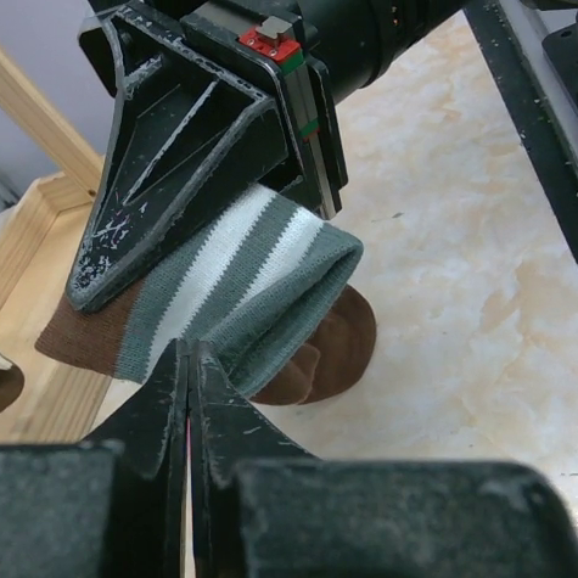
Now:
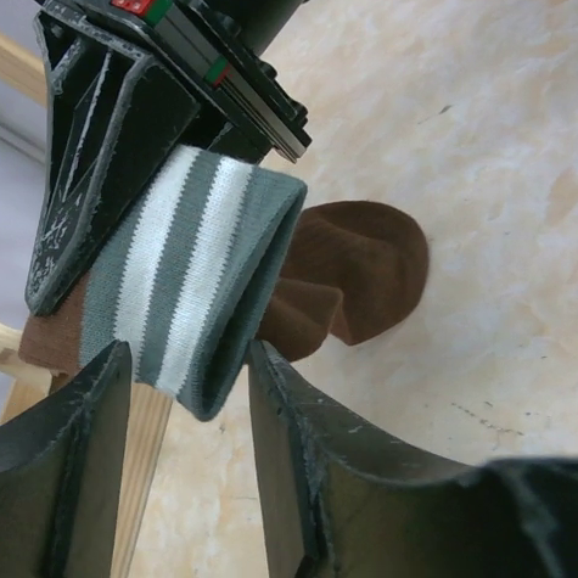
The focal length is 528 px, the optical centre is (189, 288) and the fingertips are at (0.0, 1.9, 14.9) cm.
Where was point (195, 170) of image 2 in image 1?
[270, 211]
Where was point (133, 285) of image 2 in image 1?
[182, 301]
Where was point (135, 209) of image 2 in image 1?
[203, 231]
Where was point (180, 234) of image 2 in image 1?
[243, 265]
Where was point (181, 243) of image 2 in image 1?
[242, 274]
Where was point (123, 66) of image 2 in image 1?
[233, 99]
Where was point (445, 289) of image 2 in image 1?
[386, 371]
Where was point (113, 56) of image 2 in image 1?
[219, 86]
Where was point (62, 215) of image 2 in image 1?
[122, 218]
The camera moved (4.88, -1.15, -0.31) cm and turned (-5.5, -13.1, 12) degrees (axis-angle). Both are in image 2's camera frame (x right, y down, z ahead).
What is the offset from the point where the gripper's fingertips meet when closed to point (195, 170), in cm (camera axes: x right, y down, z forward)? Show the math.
Same point in image 1: (270, 211)
Lens distortion: small
With the camera's turn undone = (270, 211) rotated by (5.5, 13.1, -12) degrees = (377, 122)
Shift in x = 377 - 195 = 182 px
Pixels from centre = 377 - 189 = 188 px
Depth = (focal length * move right - pixels from centre * move ahead) / shift = (528 * 4.88 - 188 * (-0.31)) / 182 = (2576.64 - (-58.28)) / 182 = 2634.92 / 182 = 14.5 cm
Right of the camera = (x - centre x) * depth / focal length = (195 - 189) * 14.5 / 528 = 0.2 cm
Down from the camera = (y - centre y) * depth / focal length = (170 - 288) * 14.5 / 528 = -3.2 cm
Offset = (right, down, depth) - fingertips = (0.2, -3.2, 14.5) - (0.0, 1.9, 14.9) = (0.2, -5.1, -0.4) cm
Between the fingers? no
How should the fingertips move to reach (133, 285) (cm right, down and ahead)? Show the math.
Same point in image 1: (182, 301)
Lens distortion: small
With the camera's turn undone = (182, 301) rotated by (5.5, 13.1, -12) degrees = (301, 238)
Shift in x = 301 - 133 = 168 px
Pixels from centre = 301 - 189 = 112 px
Depth = (focal length * move right - pixels from centre * move ahead) / shift = (528 * 4.88 - 112 * (-0.31)) / 168 = (2576.64 - (-34.72)) / 168 = 2611.36 / 168 = 15.5 cm
Right of the camera = (x - centre x) * depth / focal length = (133 - 189) * 15.5 / 528 = -1.6 cm
Down from the camera = (y - centre y) * depth / focal length = (285 - 288) * 15.5 / 528 = -0.1 cm
Offset = (right, down, depth) - fingertips = (-1.6, -0.1, 15.5) - (0.0, 1.9, 14.9) = (-1.6, -2.0, 0.6) cm
Between the fingers? no
